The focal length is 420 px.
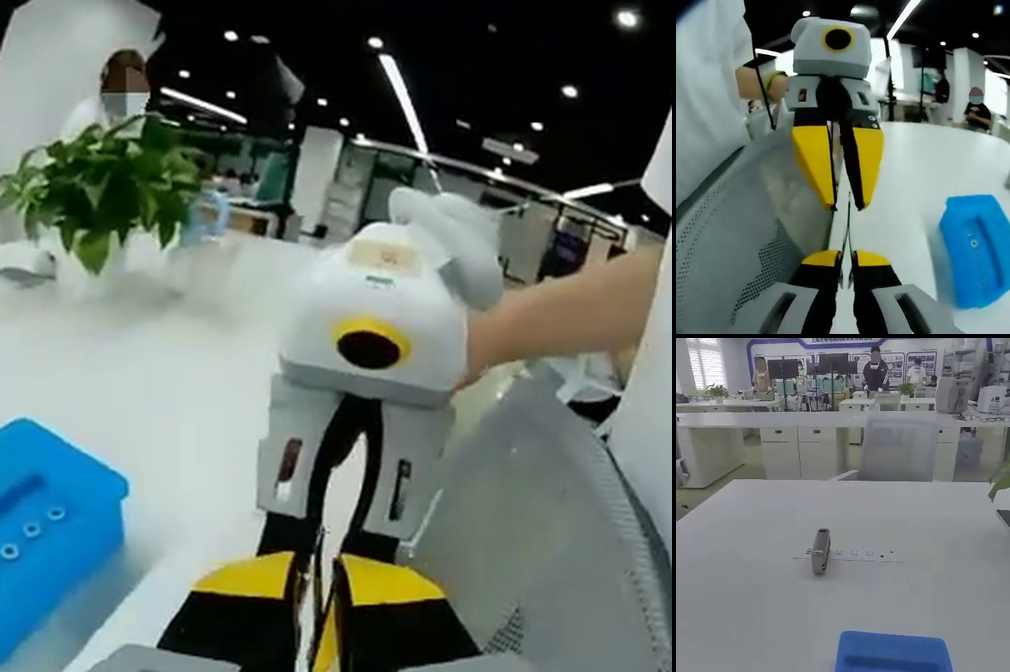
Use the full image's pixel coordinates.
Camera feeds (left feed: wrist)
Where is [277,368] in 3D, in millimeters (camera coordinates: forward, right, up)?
(575, -81, -45)

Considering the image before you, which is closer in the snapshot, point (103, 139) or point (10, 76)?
point (103, 139)

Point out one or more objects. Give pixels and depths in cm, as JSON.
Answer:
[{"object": "blue container", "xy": [52, 586], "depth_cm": 17.0}]

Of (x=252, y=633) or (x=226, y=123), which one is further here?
(x=226, y=123)

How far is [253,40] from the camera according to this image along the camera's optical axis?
326.8 centimetres

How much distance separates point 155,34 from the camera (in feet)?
8.324

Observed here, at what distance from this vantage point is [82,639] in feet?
0.532

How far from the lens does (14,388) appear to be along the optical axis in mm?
365

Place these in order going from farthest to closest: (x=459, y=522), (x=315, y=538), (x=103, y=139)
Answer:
(x=103, y=139), (x=459, y=522), (x=315, y=538)

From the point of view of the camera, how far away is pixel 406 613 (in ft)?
0.245

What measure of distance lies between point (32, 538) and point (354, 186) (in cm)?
570.5

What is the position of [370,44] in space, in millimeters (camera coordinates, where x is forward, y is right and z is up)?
(3049, 330, 2597)

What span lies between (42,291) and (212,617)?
30.83 inches

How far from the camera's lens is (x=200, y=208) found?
2.391 feet

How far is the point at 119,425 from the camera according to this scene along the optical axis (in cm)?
36.8

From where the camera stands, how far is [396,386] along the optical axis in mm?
160

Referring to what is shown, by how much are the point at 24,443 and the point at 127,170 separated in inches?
19.19

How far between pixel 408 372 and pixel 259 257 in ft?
3.924
